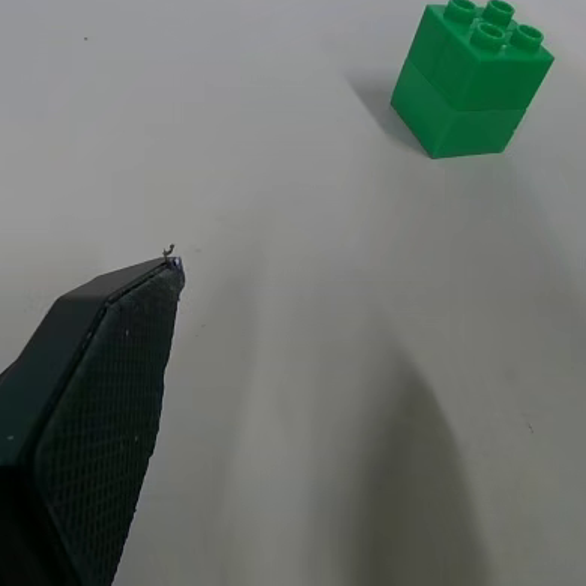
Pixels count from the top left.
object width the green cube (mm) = 42
